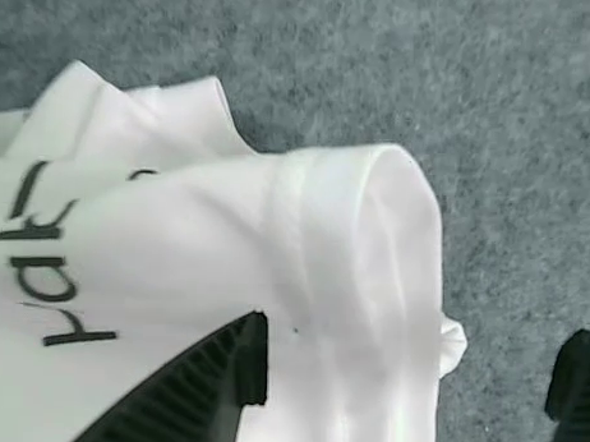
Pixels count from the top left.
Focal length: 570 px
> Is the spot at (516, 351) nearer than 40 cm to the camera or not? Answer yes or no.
yes
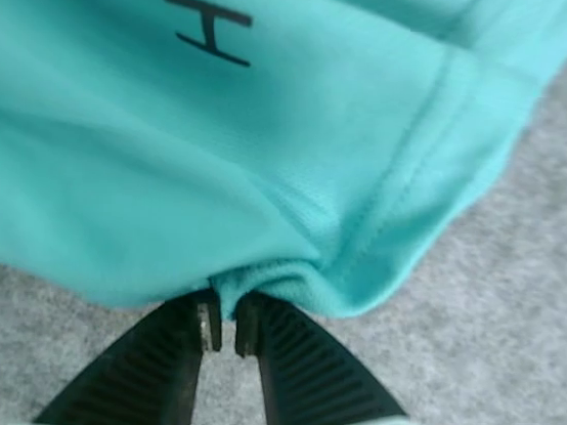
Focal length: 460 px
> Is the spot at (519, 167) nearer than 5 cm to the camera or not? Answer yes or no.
no
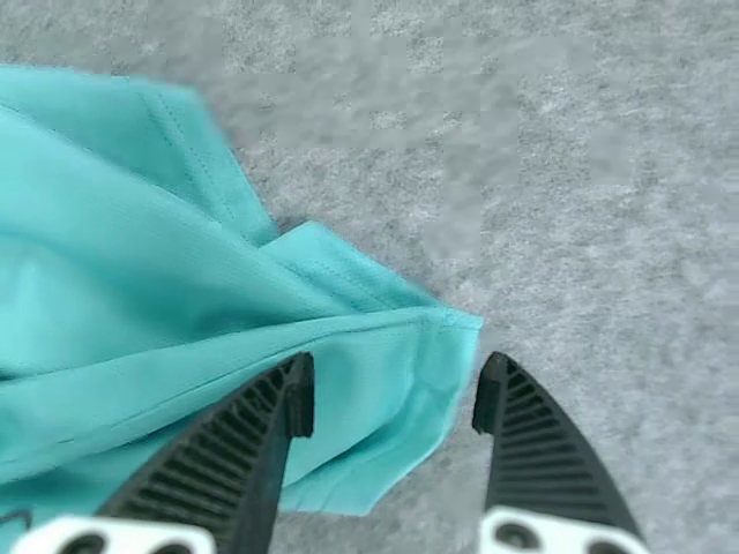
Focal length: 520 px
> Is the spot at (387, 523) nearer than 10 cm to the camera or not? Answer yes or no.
no
